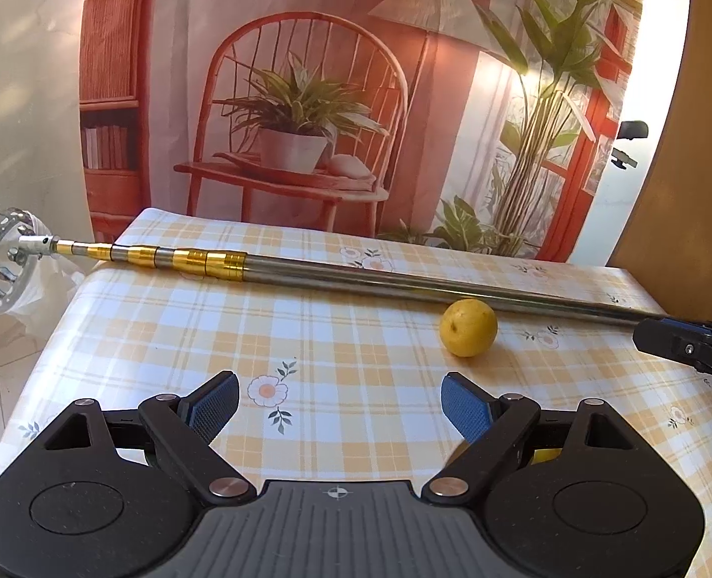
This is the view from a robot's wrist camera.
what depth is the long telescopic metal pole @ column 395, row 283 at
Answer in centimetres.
In camera coordinates, the long telescopic metal pole @ column 395, row 283 has a depth of 39.5 cm.
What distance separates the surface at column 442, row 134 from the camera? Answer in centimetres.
In camera coordinates, the surface at column 442, row 134 has a depth of 70.5 cm.
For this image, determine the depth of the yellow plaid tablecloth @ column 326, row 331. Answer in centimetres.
The depth of the yellow plaid tablecloth @ column 326, row 331 is 34.9 cm.
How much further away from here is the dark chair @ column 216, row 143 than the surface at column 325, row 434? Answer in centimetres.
I'd need a view that shows the dark chair, and this one doesn't.
